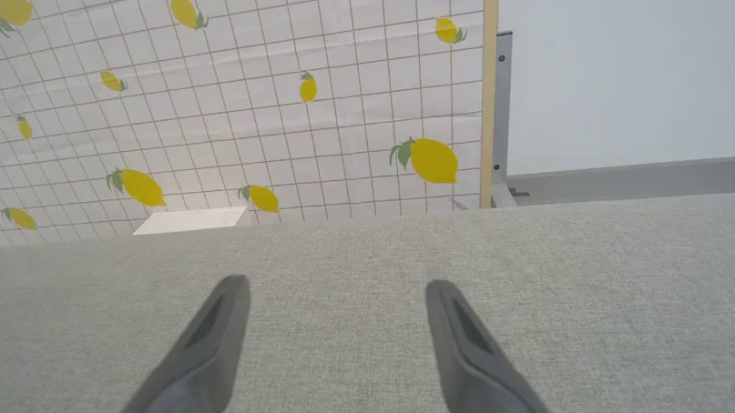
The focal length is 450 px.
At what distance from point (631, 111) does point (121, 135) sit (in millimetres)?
993

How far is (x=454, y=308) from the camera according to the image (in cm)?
9.7

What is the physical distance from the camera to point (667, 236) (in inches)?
10.63

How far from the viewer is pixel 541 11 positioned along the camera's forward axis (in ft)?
2.83

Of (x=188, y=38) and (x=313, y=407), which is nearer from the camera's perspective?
(x=313, y=407)

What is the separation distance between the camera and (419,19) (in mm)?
729

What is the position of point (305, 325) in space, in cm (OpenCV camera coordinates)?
(-3.2, 6.1, 22.6)

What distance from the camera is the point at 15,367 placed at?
21.8 centimetres

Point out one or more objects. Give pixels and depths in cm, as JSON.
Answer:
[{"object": "lemon-print panel", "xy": [241, 87], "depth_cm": 79.8}]

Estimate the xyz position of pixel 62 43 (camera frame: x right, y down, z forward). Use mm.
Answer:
(-549, -297, 782)

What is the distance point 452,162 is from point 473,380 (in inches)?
30.16

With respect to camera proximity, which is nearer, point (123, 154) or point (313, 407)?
point (313, 407)

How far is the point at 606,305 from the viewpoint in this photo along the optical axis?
0.716ft

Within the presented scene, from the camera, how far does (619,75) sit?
90.2cm

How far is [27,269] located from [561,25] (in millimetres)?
900

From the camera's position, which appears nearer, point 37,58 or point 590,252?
point 590,252

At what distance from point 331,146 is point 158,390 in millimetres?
780

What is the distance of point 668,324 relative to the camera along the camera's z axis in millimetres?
202
